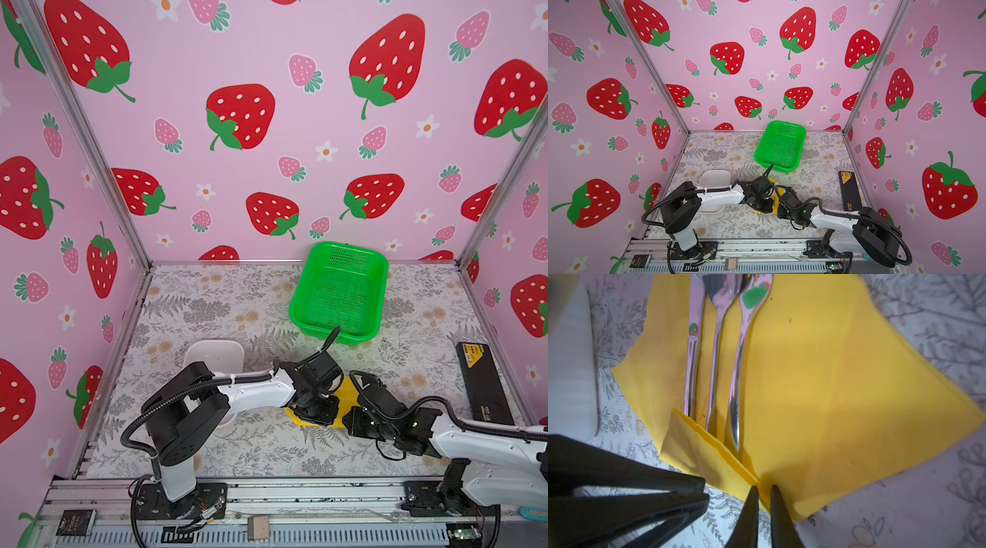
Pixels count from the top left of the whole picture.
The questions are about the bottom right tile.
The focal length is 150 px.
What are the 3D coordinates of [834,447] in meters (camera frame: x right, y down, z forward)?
(0.035, 0.019, 0.077)

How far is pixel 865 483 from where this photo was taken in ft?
0.245

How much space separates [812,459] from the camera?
8.1 cm

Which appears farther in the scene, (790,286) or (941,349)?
(790,286)

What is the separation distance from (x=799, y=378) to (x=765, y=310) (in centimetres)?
4.3

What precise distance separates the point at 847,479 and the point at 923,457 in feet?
0.104

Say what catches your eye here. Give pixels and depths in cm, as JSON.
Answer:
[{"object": "utensils", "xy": [715, 369], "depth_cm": 11.0}, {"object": "paper napkin", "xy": [832, 392], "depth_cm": 7.5}]

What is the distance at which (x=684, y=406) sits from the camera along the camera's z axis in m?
0.129

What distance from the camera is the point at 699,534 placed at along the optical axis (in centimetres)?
13.9

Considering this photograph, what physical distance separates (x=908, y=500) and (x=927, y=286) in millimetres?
84

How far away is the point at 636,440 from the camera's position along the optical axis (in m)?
0.182

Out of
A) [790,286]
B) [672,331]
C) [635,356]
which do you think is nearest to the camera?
[790,286]

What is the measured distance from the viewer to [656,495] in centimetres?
7.7

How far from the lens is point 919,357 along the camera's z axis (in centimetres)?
6.3

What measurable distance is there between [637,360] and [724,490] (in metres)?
0.148

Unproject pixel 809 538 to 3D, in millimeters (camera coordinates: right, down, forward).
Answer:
(27, 73, 91)

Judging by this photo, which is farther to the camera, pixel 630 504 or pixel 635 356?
pixel 635 356

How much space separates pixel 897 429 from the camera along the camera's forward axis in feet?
0.218
